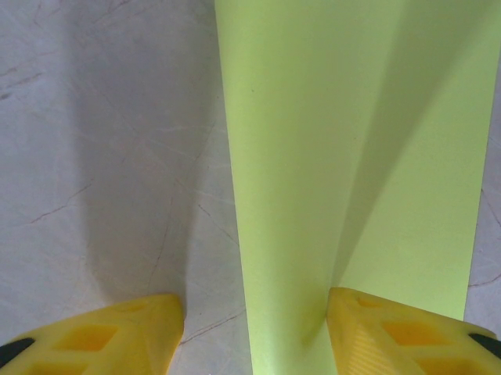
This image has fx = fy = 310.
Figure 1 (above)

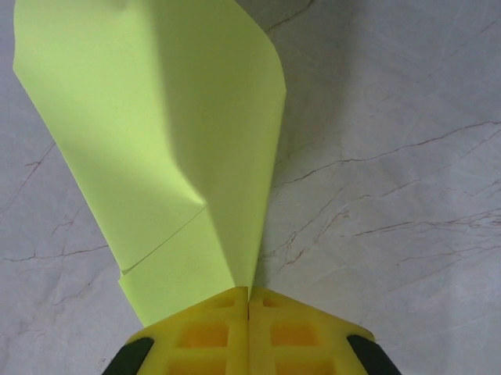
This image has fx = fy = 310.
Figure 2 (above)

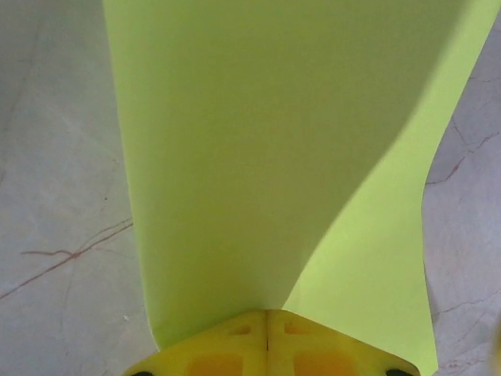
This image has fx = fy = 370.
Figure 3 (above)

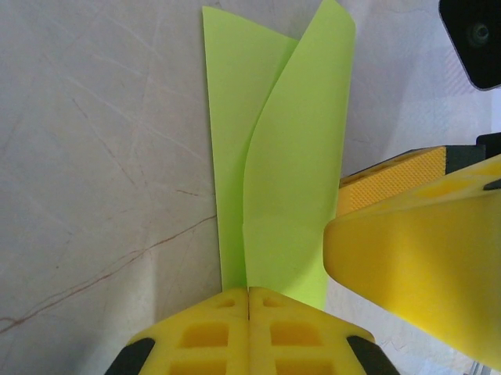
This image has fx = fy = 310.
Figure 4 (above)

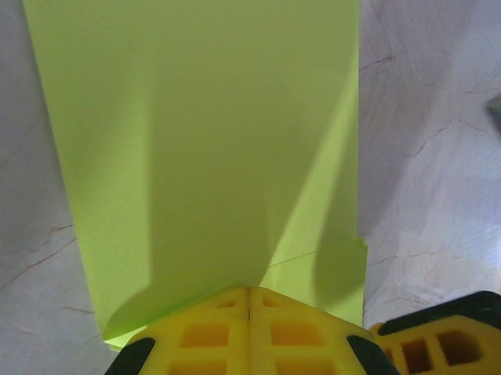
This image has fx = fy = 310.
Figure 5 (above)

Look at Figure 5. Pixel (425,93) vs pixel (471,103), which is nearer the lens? pixel (425,93)
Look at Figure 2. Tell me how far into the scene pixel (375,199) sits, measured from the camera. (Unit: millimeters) 97 millimeters
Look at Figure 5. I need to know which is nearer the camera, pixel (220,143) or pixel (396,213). pixel (220,143)
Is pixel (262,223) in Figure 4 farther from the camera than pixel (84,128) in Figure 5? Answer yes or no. yes
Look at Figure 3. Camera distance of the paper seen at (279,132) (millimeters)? 86 millimeters
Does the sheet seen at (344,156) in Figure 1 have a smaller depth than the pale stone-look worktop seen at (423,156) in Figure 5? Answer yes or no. yes
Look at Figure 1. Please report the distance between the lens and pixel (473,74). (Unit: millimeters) 92 millimeters
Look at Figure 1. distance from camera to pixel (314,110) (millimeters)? 82 millimeters
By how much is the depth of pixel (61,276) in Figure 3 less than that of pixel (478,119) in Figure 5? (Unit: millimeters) 137 millimeters
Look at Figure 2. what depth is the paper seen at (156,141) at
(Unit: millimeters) 113 millimeters
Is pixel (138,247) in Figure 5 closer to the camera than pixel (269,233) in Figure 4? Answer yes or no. yes
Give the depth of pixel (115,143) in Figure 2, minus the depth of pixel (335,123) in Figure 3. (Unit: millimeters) 23 millimeters
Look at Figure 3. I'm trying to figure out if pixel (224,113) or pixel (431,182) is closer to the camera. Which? pixel (224,113)
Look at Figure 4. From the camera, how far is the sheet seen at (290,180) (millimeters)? 106 millimeters
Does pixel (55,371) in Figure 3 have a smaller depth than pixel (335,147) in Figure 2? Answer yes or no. yes
